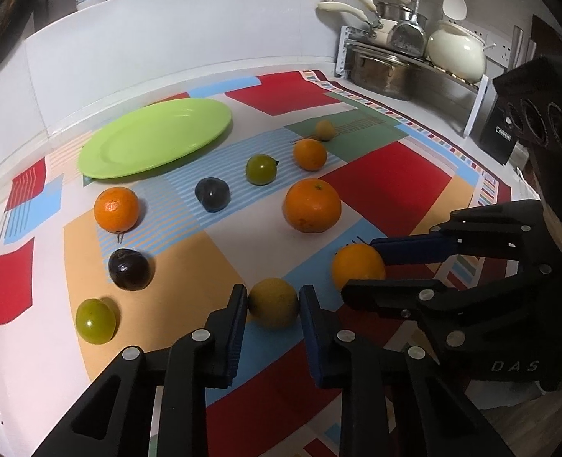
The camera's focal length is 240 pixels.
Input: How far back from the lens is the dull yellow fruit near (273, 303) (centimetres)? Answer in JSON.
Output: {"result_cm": 11.3}
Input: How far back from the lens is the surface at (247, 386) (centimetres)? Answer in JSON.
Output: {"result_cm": 10.4}
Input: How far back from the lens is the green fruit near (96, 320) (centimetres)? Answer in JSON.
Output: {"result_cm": 9.8}
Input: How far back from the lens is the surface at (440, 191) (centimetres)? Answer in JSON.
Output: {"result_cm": 23.1}
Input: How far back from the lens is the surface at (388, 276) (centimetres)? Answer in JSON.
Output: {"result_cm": 15.4}
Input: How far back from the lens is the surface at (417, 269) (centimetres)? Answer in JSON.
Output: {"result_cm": 15.8}
